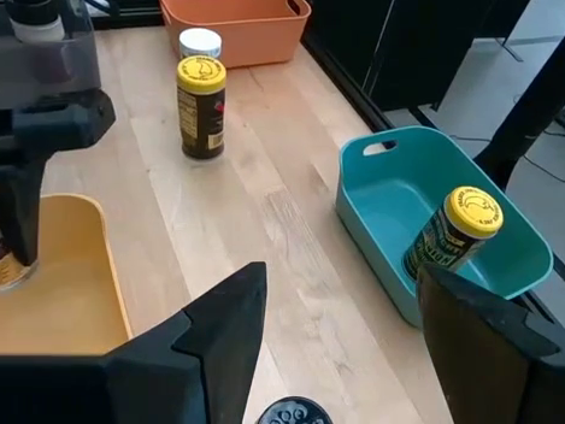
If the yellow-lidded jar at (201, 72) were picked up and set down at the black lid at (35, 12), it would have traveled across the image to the left.
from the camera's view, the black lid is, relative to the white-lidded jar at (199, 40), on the left.
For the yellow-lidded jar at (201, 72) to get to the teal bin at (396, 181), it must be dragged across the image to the right.
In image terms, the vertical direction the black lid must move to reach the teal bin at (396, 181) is down.
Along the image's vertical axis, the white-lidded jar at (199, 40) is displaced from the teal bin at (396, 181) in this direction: up.
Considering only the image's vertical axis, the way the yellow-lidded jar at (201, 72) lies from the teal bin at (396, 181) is up.
